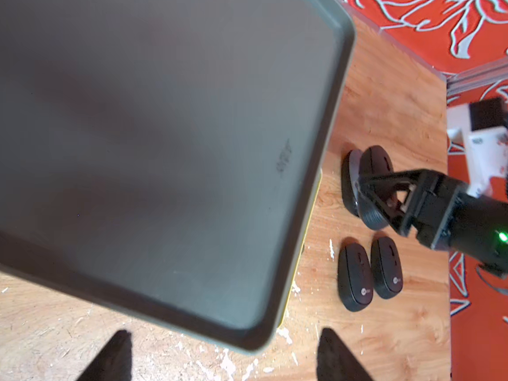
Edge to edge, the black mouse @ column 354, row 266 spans 5.6 cm.
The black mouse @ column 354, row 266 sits 46.8 cm from the camera.
